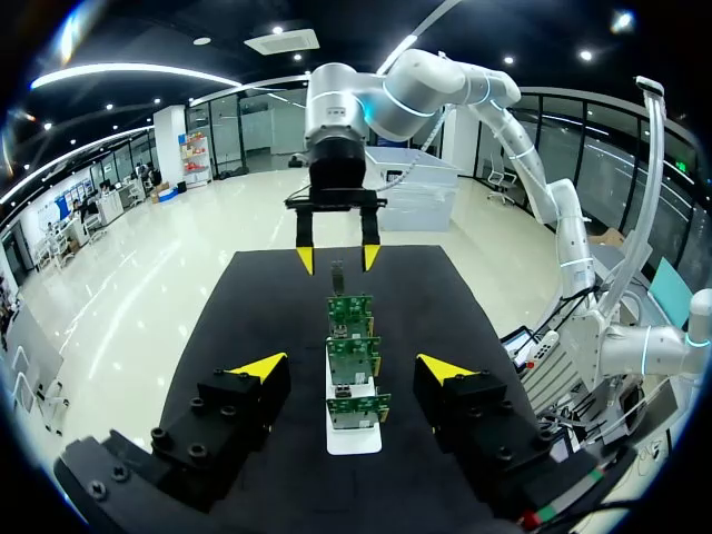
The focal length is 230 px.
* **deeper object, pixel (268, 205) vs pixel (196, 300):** pixel (268, 205)
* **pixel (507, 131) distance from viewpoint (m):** 0.5
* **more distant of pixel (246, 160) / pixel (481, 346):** pixel (246, 160)
